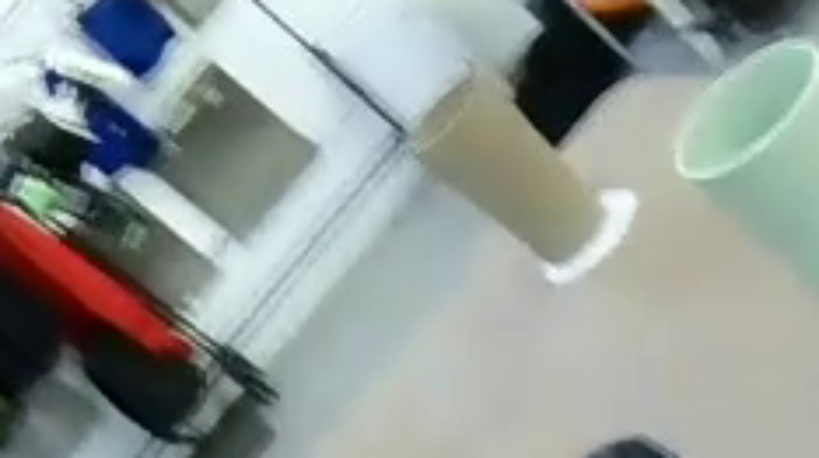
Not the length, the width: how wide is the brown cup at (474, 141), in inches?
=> about 2.9 inches
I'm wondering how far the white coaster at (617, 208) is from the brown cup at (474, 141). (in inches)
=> about 5.5 inches
